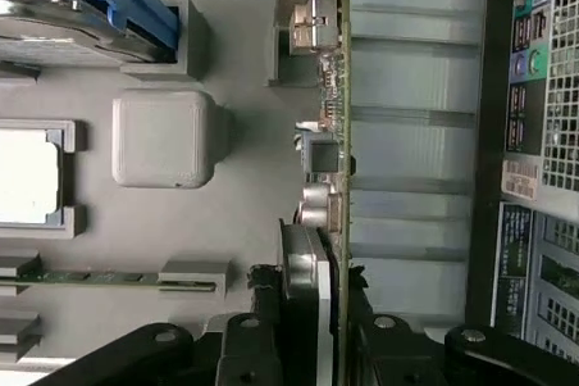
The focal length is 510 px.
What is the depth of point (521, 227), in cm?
27.3
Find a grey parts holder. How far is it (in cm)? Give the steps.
Pixel: (22, 154)
Endpoints: (26, 119), (26, 237)
Apparent span = 237 − 119 = 118 px
Real span ≈ 6.4 cm
Distance = focal length × real span / apparent span = 510 × 6.4 / 118 = 27.7 cm
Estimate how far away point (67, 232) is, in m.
0.272
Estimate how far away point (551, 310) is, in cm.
25.1
